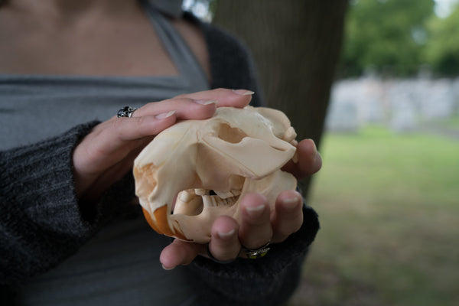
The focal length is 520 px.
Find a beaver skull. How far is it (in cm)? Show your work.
Pixel: (212, 169)
Endpoints: (141, 204), (291, 128)
Apparent size = sqrt((291 - 141)**2 + (204 - 128)**2) = 168 px
Real size ~ 11.8 cm
Distance = focal length * real size / apparent size = 520 * 11.8 / 168 = 36.5 cm
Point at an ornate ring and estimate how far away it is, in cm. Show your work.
Pixel: (257, 252)
Endpoints: (245, 255), (269, 248)
Apparent size = sqrt((269 - 245)**2 + (255 - 248)**2) = 25 px
Real size ~ 1.7 cm
Distance = focal length * real size / apparent size = 520 * 1.7 / 25 = 35.4 cm
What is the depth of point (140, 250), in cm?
48.1
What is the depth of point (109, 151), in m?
0.36
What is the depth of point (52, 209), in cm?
39.6
